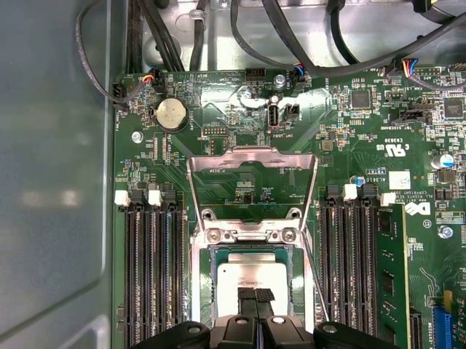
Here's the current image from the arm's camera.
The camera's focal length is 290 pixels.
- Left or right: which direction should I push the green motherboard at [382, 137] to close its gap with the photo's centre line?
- left
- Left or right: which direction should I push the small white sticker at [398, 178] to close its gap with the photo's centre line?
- left
